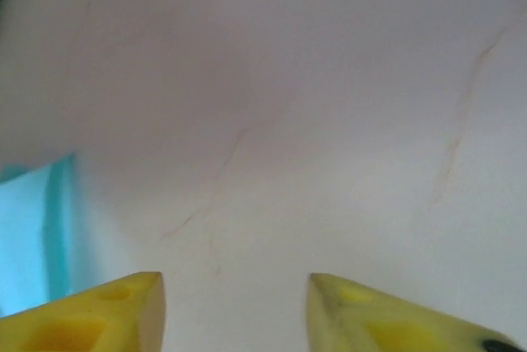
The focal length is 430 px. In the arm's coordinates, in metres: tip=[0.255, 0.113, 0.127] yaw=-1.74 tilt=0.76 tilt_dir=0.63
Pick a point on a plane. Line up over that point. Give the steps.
Plane: pixel (19, 243)
Spot straight below the gripper: (385, 223)
Error right in the picture ≈ -0.237 m
Error up in the picture ≈ -0.032 m
Picture right, in the arm's axes = (cos(yaw), sin(yaw)) = (cos(-1.74), sin(-1.74)) = (-0.168, -0.986)
Picture up, in the arm's axes = (-sin(yaw), cos(yaw)) = (0.986, -0.168)
Move = error right · picture right + error up · picture up = -0.237 · (-0.168, -0.986) + (-0.032) · (0.986, -0.168) = (0.008, 0.239) m
Target = tip + move = (0.255, 0.113) + (0.008, 0.239) = (0.263, 0.352) m
Length of the move = √(0.008² + 0.239²) = 0.239 m
Lined up before moving (within 0.02 m)? 0.239 ≥ 0.02, so no
